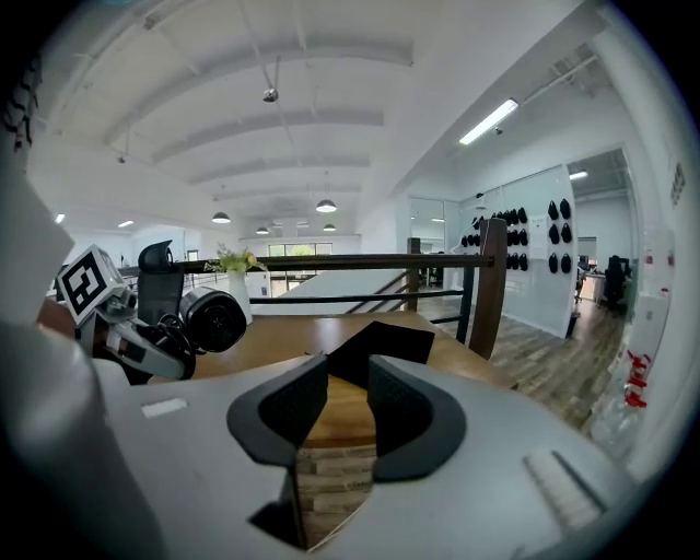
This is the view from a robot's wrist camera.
1. How far is point column 352, row 426 from me, looking through this camera?
0.23 metres.
2. distance camera the bag at column 383, row 345
0.50 metres.
3. How far is point column 312, row 189 from me, looking through this camera?
4.93 metres.
4. I need to know which is nearer the camera, point column 461, row 221 or point column 363, row 283.
Point column 363, row 283.
5. Let me know the depth of point column 398, row 219.
3.39 metres.
6. What's the as-the-crow-flies distance from point column 318, row 140 to the bag at column 383, row 345?
4.23 metres.
7. How far does the camera sit from point column 384, row 317?
0.75 metres.
